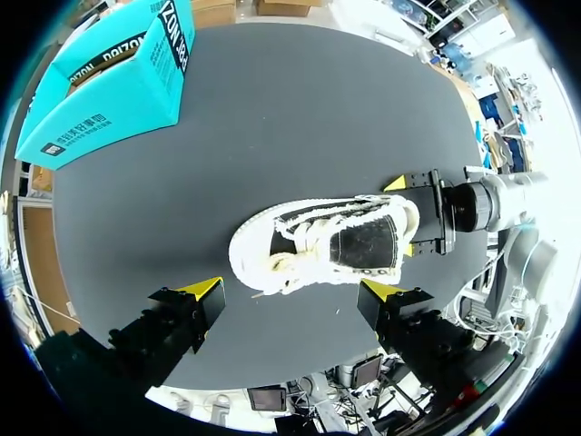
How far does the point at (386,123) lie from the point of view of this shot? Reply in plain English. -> In camera coordinates, the point at (386,123) has a depth of 289 millimetres.
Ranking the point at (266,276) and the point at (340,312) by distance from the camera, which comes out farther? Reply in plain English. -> Of the two, the point at (266,276) and the point at (340,312), the farther is the point at (340,312).
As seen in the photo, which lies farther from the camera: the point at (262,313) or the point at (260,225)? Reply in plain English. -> When the point at (262,313) and the point at (260,225) are compared by camera distance, the farther is the point at (262,313).
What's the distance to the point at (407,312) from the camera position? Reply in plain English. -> The point at (407,312) lies at roughly 60 millimetres from the camera.
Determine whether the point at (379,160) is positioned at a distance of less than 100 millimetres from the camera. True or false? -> false
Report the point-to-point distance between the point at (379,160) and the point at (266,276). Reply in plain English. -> As the crow flies, the point at (379,160) to the point at (266,276) is 245 millimetres.
